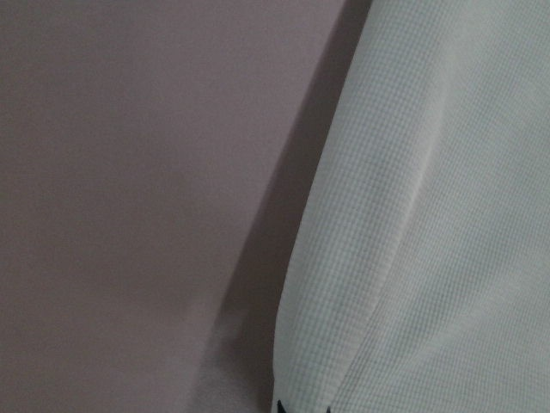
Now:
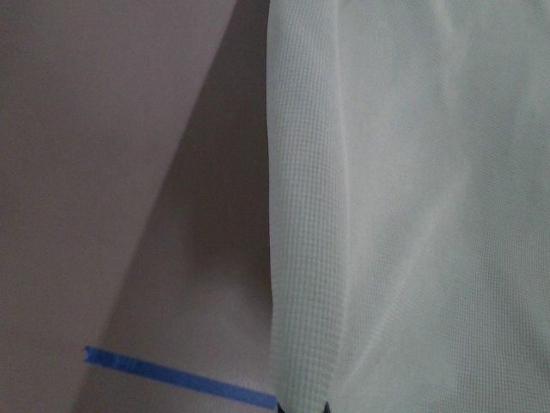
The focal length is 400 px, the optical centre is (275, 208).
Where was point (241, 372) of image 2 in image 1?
out of view
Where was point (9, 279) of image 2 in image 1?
out of view
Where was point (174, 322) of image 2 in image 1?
out of view
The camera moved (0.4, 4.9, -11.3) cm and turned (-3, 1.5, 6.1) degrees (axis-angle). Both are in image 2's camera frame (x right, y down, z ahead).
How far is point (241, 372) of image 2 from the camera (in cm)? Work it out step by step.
Same point in image 1: out of view, so can't triangulate
Depth by eye ≈ 28.0 cm
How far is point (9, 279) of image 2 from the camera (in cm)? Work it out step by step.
Same point in image 1: out of view, so can't triangulate
Depth by eye ≈ 25.2 cm
